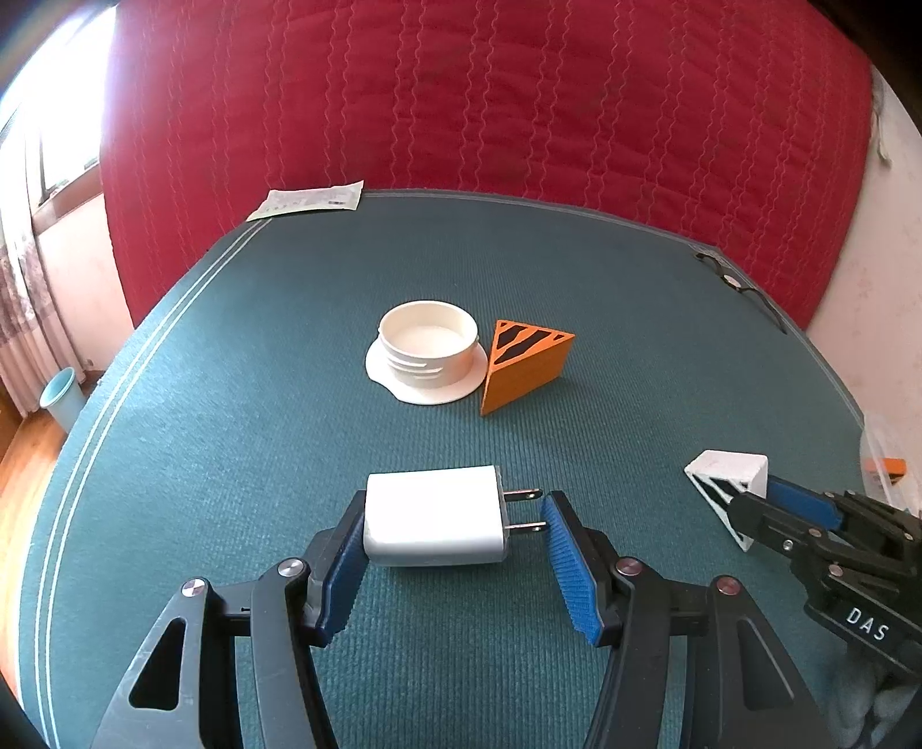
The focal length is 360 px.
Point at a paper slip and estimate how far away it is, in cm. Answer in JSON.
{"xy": [340, 196], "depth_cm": 37.9}
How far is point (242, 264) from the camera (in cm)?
26.0
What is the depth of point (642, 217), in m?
0.48
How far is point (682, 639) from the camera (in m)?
0.10
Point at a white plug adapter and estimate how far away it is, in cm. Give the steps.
Location: (424, 518)
Endpoints: (449, 469), (456, 564)
Apparent size = √((456 − 449)² + (564 − 469)²) = 95 px
Real size ≈ 2.9 cm
Depth = focal length × real size ÷ apparent size = 360 × 2.9 ÷ 95 = 11.0 cm
